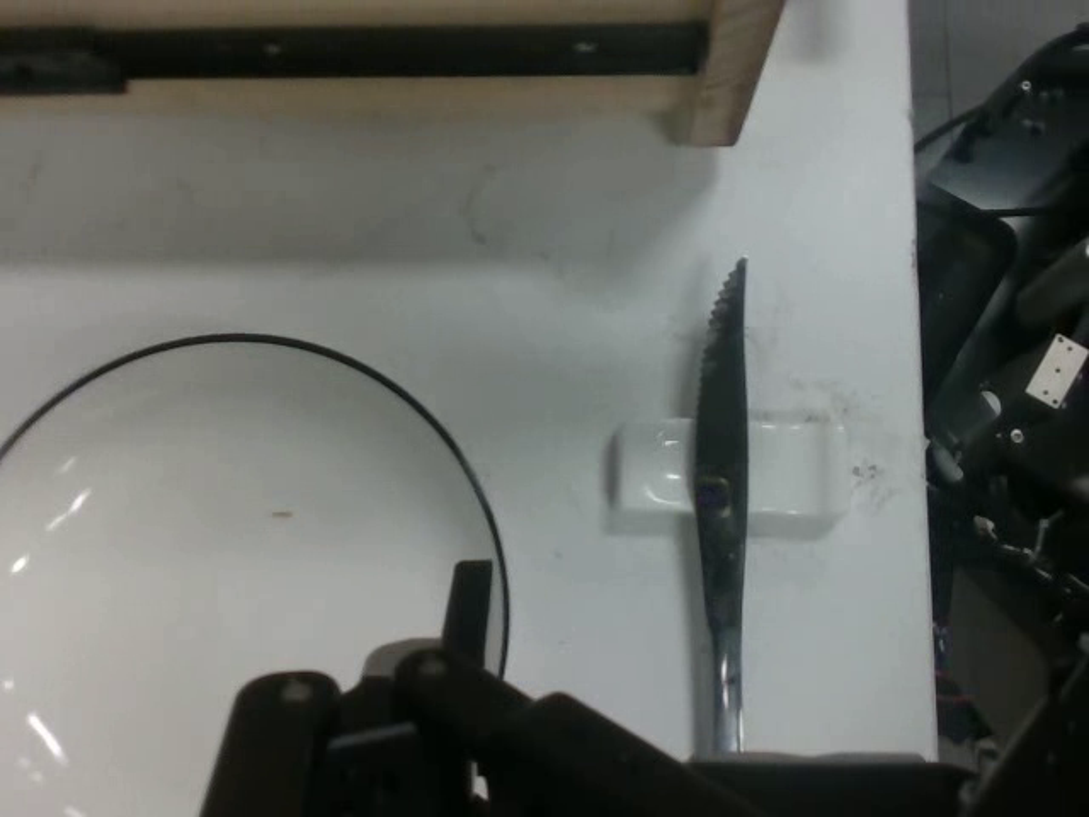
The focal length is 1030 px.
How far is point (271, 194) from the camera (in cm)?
35.9
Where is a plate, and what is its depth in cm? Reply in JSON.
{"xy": [205, 560], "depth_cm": 33.0}
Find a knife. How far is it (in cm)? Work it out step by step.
Location: (718, 509)
Edges: (693, 505), (747, 505)
Apparent size = 747 - 693 = 54 px
True size ≈ 1.6 cm
Distance from the camera = focal length · true size / apparent size = 1030 · 1.6 / 54 = 30.5 cm
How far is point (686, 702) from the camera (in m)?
0.32
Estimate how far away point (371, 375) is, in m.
0.32
